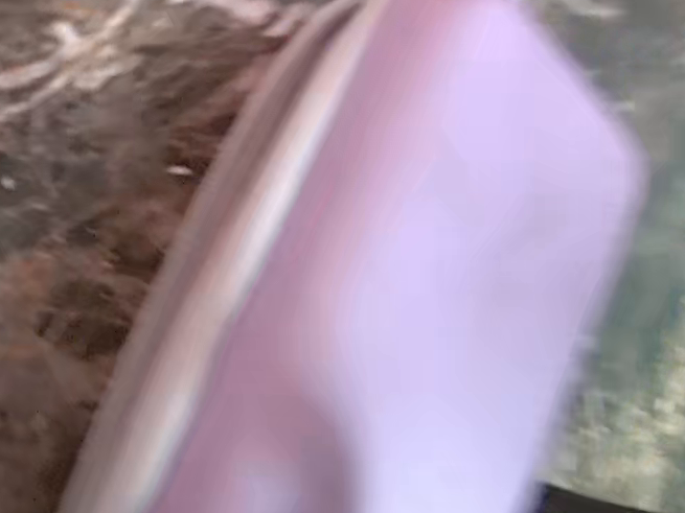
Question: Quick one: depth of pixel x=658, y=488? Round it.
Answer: 0.28 m

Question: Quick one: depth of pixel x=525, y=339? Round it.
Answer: 0.13 m

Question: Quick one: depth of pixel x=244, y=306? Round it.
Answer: 0.10 m

